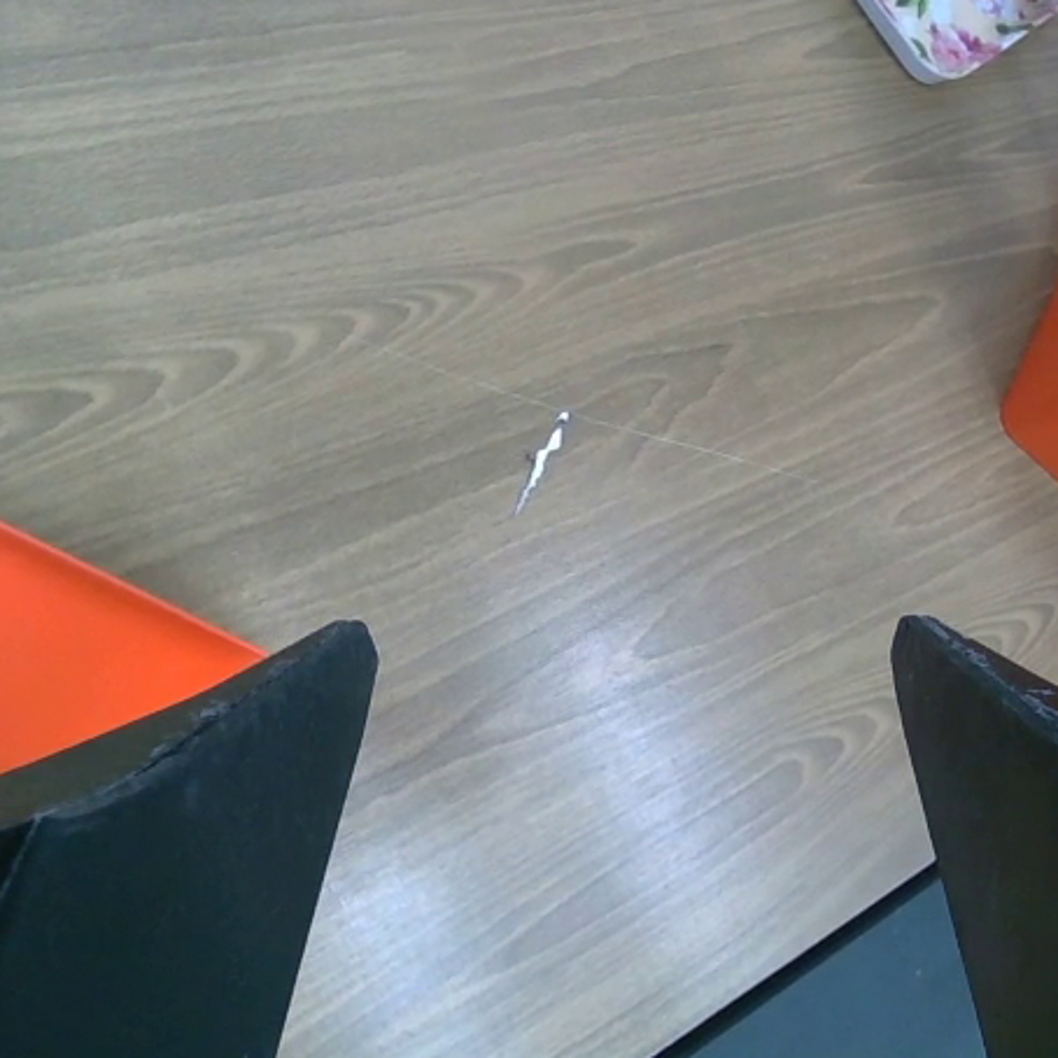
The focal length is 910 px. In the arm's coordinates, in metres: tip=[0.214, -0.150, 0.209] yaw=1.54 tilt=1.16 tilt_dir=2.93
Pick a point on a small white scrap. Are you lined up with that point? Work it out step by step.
Small white scrap: at (555, 436)
Where the gripper would land, going straight down: (421, 705)
Gap right in the image: about 0.049 m
Gap up in the image: about 0.109 m
Image right, in the arm's axes = (cos(yaw), sin(yaw)) = (cos(1.54), sin(1.54)) = (0.031, 1.000)
Image up, in the arm's axes = (-sin(yaw), cos(yaw)) = (-1.000, 0.031)
Move = gap right * image right + gap up * image up = 0.049 * (0.031, 1.000) + 0.109 * (-1.000, 0.031) = (-0.107, 0.052) m
Goal = tip + move = (0.214, -0.150) + (-0.107, 0.052) = (0.107, -0.098) m
Distance to move = sqrt((-0.107)^2 + 0.052^2) = 0.119 m
Lined up (within 0.02 m)? 0.119 >= 0.02, so no
